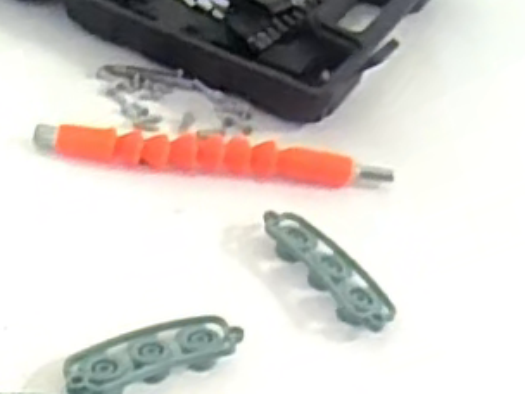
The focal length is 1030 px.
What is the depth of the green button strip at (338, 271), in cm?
43.4
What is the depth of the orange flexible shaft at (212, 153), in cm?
48.7
